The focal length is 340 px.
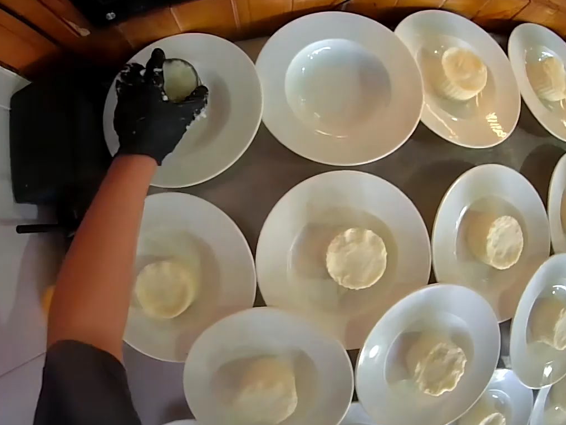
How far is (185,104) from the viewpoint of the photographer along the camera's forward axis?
0.404m

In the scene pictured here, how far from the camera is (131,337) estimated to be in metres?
0.483

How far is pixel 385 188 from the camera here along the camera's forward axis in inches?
18.89

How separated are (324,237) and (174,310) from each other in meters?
0.239

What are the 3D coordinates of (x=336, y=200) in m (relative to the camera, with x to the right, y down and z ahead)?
(0.075, -0.018, 0.483)

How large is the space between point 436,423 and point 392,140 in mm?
470

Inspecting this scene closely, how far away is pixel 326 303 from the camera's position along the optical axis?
47.4cm

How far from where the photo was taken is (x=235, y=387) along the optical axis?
1.552 feet

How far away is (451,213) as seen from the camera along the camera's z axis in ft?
1.561

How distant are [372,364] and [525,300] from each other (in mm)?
292

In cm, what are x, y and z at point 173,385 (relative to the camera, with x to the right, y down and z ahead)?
(-19.7, 31.2, 54.2)

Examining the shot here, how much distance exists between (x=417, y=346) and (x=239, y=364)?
28.7 cm

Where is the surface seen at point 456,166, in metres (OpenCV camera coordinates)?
(0.300, -0.086, 0.536)

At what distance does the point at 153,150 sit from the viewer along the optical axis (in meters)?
0.391

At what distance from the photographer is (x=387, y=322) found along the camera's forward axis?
1.502ft

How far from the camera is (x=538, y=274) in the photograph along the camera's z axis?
465 millimetres

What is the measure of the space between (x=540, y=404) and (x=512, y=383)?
0.388 feet
